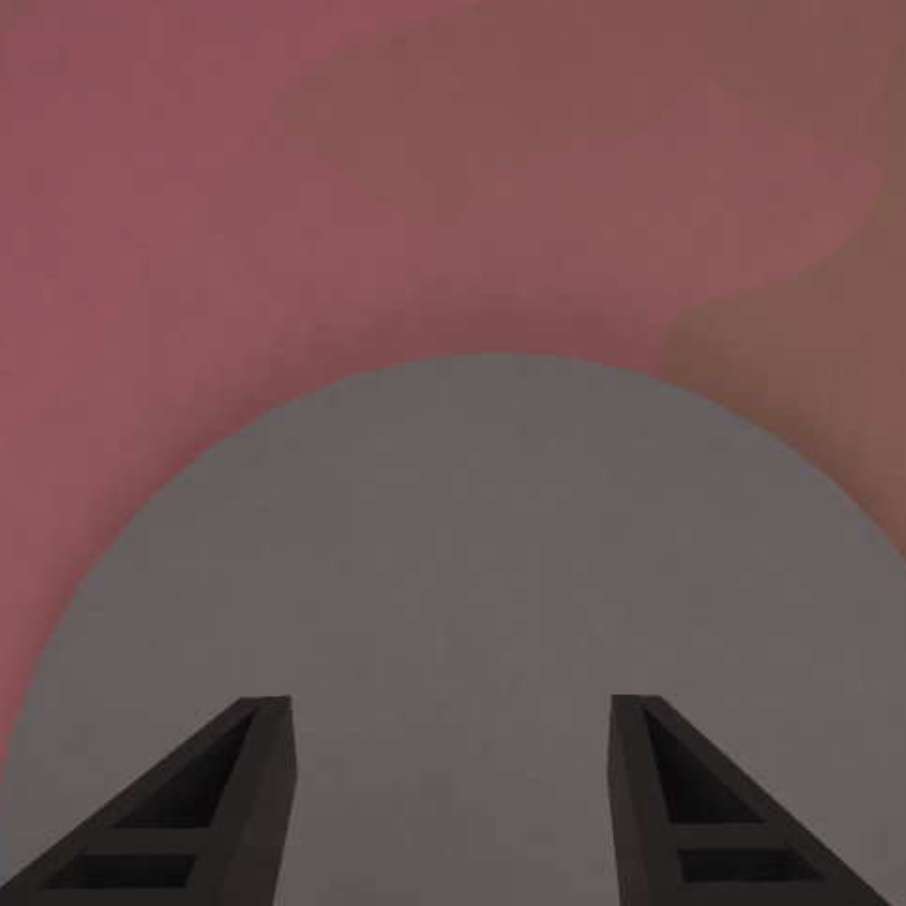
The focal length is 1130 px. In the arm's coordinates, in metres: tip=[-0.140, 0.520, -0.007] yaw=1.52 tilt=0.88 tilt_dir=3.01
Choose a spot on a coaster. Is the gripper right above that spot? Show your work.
Coaster: pixel (506, 637)
Going straight down, the gripper lands at: (434, 793)
Gap right in the picture ~ 0.007 m
Gap up in the picture ~ 0.016 m
Picture right, in the arm's axes = (cos(yaw), sin(yaw)) = (cos(1.52), sin(1.52)) = (0.051, 0.999)
Picture up, in the arm's axes = (-sin(yaw), cos(yaw)) = (-0.999, 0.051)
Move = gap right * picture right + gap up * picture up = 0.007 * (0.051, 0.999) + 0.016 * (-0.999, 0.051) = (-0.016, 0.008) m
New position = tip + move = (-0.140, 0.520) + (-0.016, 0.008) = (-0.156, 0.528) m
Distance to move = sqrt((-0.016)**2 + 0.008**2) = 0.018 m
Lined up (within 0.02 m)? 0.018 < 0.02, so yes
